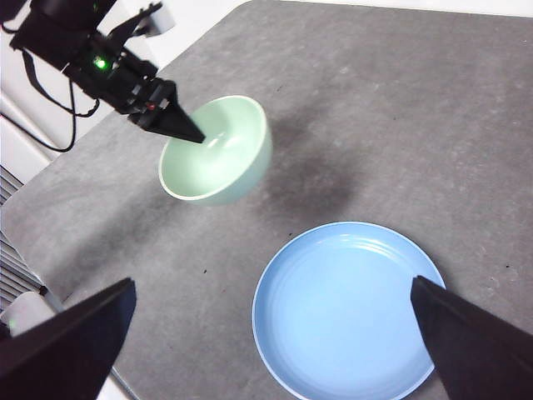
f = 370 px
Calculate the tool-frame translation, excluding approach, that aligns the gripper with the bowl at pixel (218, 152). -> left: 0.069m, down: 0.045m
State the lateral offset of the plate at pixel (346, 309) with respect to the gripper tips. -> right: 0.077m
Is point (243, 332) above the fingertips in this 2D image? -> no
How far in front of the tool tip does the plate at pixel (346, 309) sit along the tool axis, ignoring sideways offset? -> 0.227m
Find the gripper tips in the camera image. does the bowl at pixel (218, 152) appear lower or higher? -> higher
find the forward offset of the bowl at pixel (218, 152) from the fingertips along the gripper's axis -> 0.362m
